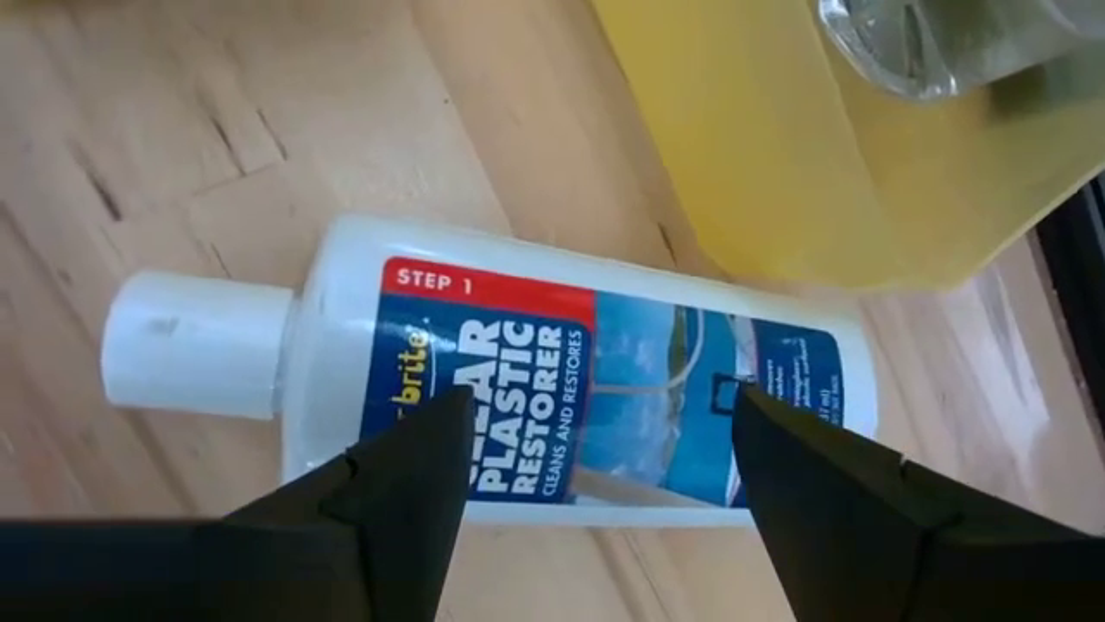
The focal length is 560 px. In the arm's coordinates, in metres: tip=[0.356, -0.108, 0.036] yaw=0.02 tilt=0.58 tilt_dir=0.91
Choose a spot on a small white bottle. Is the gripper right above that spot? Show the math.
Small white bottle: pixel (518, 391)
Where the gripper would land: (575, 404)
Offset right in the picture: about -0.013 m
Offset up in the picture: about 0.003 m
Picture right, in the arm's axes = (cos(yaw), sin(yaw)) = (cos(0.02), sin(0.02)) = (1.000, 0.020)
Picture up, in the arm's axes = (-sin(yaw), cos(yaw)) = (-0.020, 1.000)
Move = offset right * picture right + offset up * picture up = -0.013 * (1.000, 0.020) + 0.003 * (-0.020, 1.000) = (-0.013, 0.003) m
Target = tip + move = (0.356, -0.108) + (-0.013, 0.003) = (0.343, -0.105) m
Length of the move = sqrt((-0.013)^2 + 0.003^2) = 0.013 m
Lined up (within 0.02 m)? 0.013 < 0.02, so yes
